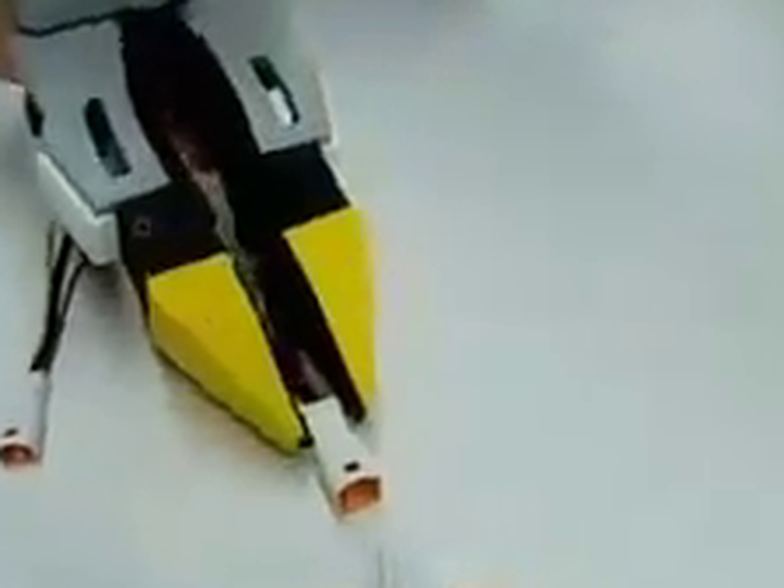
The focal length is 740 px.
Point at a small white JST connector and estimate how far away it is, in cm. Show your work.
Position in the image: (348, 474)
Edge pixels: (314, 404), (367, 510)
Size in the image = √((367 - 314)² + (510 - 404)²) = 119 px
Physical size ≈ 2.8 cm
Depth = focal length × physical size / size in the image = 740 × 2.8 / 119 = 17.4 cm
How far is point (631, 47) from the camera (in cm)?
42.5
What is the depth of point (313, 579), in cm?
14.8
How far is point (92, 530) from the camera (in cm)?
15.2
